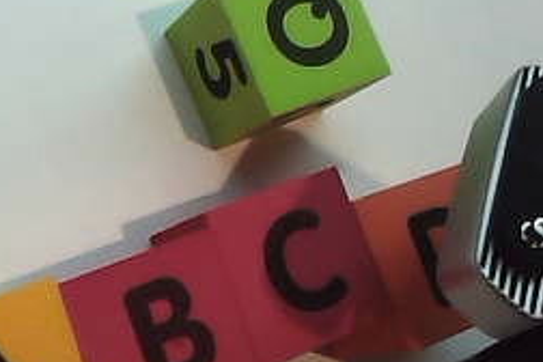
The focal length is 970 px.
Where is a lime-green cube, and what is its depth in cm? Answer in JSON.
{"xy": [274, 42], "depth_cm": 32.7}
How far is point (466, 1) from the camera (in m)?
0.426
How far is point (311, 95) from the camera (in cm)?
32.6
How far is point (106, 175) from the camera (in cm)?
34.5
